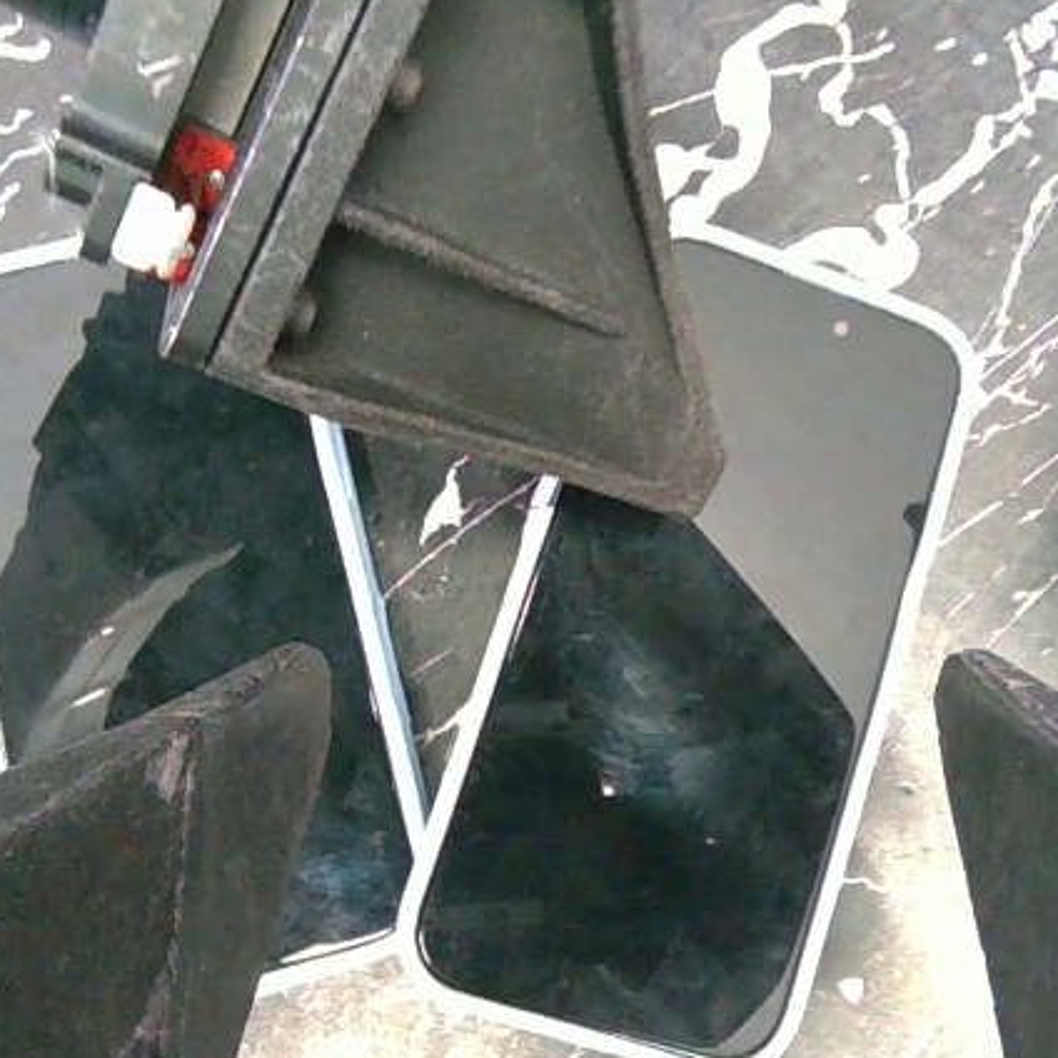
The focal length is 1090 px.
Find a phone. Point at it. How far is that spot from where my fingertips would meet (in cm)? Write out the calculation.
Where the fingertips would meet: pixel (628, 671), depth ≈ 14.9 cm
Phone: pixel (627, 874), depth ≈ 20.4 cm
Ahead = object depth - fingertip depth = 20.4 - 14.9 = 5.5 cm
Right of the fingertips ≈ -0.3 cm
Down from the fingertips ≈ 4.5 cm
Total distance = sqrt(ahead^2 + right^2 + down^2) = sqrt(5.5^2 + (-0.3)^2 + 4.5^2) = 7.1 cm
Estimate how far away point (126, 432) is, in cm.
21.3
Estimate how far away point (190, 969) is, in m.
0.107
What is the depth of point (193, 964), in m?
0.108
